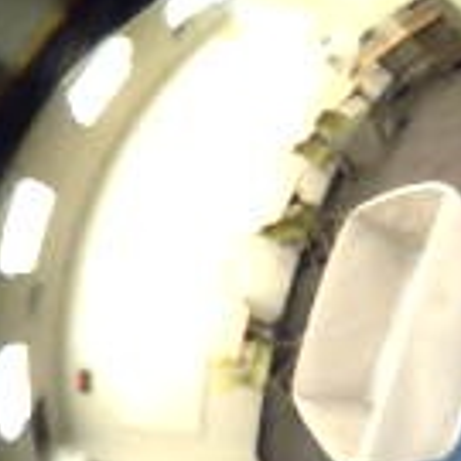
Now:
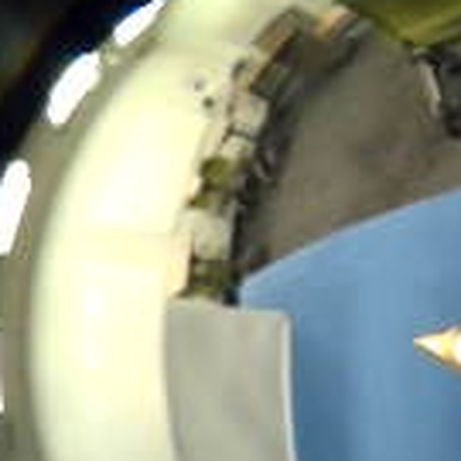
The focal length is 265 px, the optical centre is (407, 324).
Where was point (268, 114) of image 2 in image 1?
[388, 87]
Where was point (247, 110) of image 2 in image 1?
[369, 78]
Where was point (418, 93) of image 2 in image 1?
out of view
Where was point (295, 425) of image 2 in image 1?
out of view
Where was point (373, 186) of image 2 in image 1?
out of view
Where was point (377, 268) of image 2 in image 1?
out of view
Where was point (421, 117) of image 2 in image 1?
out of view
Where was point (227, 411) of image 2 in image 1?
[451, 311]
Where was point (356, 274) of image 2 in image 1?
out of view
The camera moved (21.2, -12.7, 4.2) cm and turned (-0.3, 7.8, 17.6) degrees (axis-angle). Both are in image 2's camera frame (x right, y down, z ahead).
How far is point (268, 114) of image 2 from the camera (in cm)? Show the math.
In image 1: (388, 87)
Lens distortion: too large to triangulate
Depth by eye ≈ 231.3 cm
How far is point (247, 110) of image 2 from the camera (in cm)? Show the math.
In image 1: (369, 78)
Lens distortion: too large to triangulate
Depth by eye ≈ 212.2 cm
